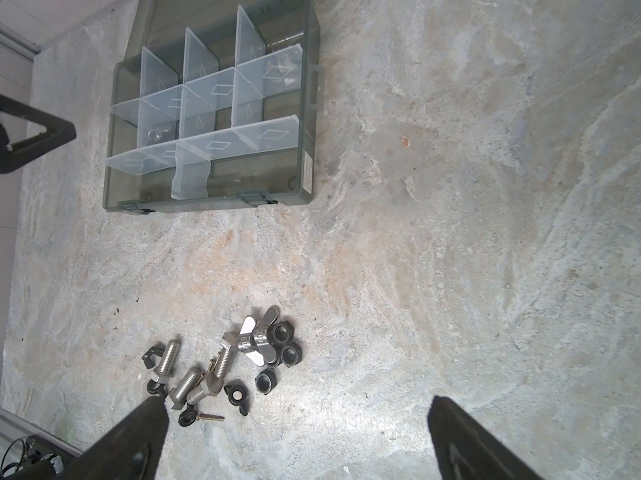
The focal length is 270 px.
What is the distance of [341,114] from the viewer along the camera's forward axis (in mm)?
301

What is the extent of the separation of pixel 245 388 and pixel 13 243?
660 mm

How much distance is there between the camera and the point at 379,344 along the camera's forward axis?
259 mm

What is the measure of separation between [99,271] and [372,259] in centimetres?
44.5

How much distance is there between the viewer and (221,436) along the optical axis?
303mm

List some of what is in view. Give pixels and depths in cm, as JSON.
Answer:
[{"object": "screws", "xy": [191, 382], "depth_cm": 31.2}, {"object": "black six-sided nuts", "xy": [284, 345], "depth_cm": 28.4}]

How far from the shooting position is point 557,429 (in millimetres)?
211

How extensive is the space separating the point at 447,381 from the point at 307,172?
22.0 centimetres

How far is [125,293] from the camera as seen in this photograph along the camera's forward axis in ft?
1.270

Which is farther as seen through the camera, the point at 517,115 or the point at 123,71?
the point at 123,71

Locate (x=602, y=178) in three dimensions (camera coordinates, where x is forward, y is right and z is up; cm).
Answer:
(22.4, 20.8, 4.2)

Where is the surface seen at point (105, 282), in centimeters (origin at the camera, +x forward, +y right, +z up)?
(40.7, -35.4, -6.5)

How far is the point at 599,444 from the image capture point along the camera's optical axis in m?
0.203

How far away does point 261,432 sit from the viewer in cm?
28.7

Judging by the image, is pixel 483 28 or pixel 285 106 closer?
pixel 483 28

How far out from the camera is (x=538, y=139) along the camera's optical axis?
241 mm

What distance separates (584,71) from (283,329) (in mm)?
331

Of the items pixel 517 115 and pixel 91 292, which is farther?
pixel 91 292
